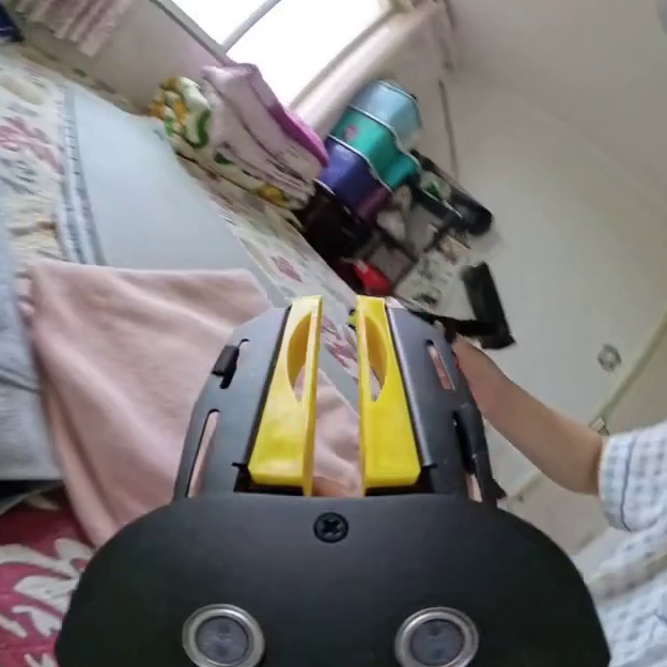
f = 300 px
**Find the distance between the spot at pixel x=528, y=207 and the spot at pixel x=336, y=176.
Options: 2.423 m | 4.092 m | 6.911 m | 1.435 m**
2.423 m

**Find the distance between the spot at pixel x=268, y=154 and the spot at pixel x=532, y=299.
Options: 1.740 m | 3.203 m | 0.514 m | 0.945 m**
3.203 m

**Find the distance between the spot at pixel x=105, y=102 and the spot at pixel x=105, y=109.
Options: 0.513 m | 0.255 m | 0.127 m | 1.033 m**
0.255 m

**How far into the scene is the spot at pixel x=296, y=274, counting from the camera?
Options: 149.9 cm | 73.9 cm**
149.9 cm

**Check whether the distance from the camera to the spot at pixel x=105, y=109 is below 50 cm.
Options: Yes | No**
No

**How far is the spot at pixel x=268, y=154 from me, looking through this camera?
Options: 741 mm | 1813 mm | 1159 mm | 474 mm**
1813 mm

